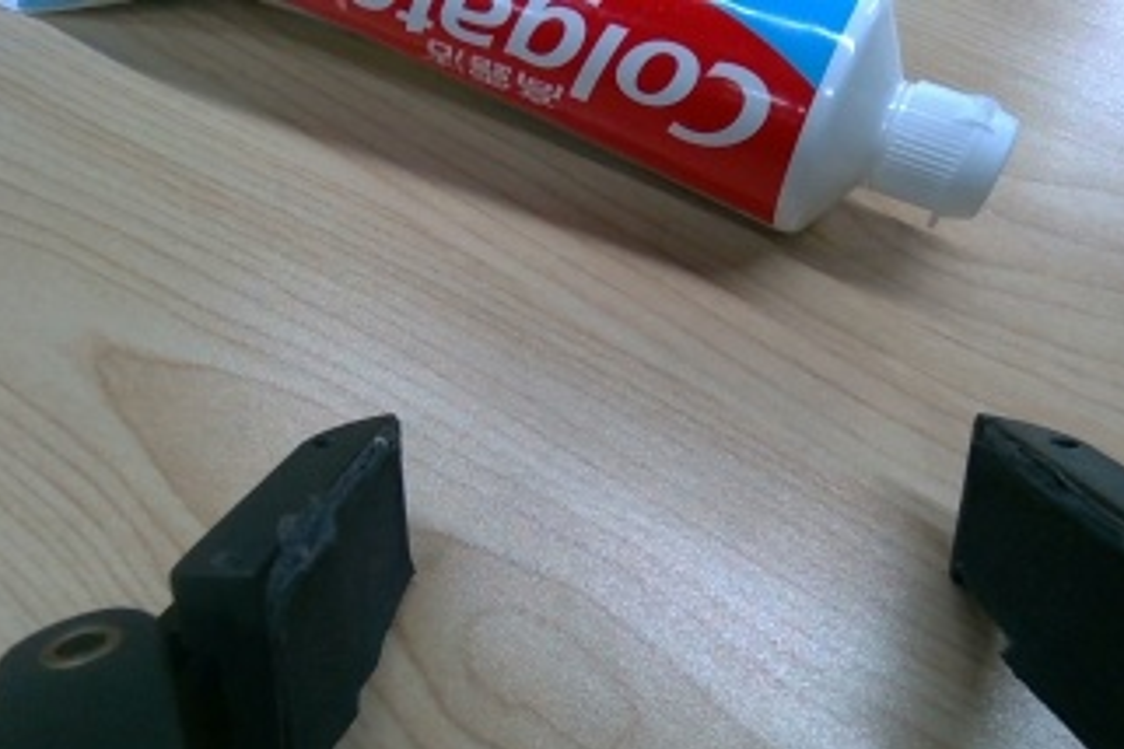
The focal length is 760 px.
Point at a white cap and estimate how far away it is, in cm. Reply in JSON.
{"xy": [947, 138], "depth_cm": 11.0}
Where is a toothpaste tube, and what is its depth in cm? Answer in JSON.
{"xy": [747, 96], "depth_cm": 10.7}
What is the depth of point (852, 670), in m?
0.10
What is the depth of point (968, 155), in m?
0.11
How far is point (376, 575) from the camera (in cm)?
8.1
